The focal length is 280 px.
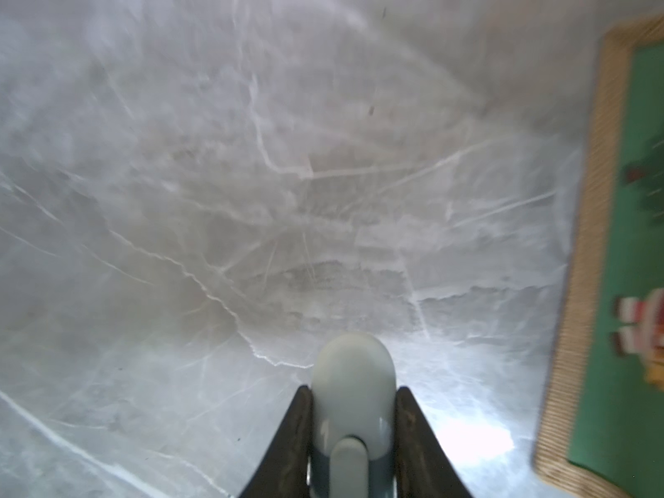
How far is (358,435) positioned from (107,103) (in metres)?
0.229

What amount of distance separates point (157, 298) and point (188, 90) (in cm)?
12.2

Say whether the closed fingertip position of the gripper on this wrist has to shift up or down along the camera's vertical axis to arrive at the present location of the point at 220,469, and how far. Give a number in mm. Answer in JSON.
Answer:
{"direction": "down", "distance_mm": 67}

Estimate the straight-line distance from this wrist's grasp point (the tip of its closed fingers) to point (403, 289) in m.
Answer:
0.079

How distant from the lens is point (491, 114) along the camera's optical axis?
165 mm

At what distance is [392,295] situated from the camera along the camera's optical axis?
0.529 feet

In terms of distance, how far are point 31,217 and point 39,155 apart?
0.122 ft

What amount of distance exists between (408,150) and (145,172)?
0.533ft

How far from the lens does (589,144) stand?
157 mm

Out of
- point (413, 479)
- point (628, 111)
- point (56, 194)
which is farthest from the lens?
point (56, 194)

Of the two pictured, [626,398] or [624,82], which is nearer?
[626,398]

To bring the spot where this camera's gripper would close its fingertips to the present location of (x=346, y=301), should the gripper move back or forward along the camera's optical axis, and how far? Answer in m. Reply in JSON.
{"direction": "forward", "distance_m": 0.068}

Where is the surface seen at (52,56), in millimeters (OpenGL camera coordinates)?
(-180, 117, -193)

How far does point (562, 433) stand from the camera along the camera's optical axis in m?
0.142

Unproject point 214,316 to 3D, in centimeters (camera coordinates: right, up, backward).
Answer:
(-6.8, -3.7, -17.0)

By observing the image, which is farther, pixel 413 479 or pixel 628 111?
pixel 628 111

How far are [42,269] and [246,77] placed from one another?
6.53 inches

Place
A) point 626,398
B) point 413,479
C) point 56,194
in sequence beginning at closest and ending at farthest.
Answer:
point 413,479
point 626,398
point 56,194

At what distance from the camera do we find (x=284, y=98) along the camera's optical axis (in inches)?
6.96

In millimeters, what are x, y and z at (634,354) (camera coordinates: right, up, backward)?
(153, -50, -130)

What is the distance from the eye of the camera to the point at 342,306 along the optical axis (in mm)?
164

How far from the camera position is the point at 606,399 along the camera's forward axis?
5.32 inches

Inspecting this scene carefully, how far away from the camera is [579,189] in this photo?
0.514 ft

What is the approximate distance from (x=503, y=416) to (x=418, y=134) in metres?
0.161

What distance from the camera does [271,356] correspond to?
0.165m

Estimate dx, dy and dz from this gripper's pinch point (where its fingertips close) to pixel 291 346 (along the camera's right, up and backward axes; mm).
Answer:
(-30, -4, -69)
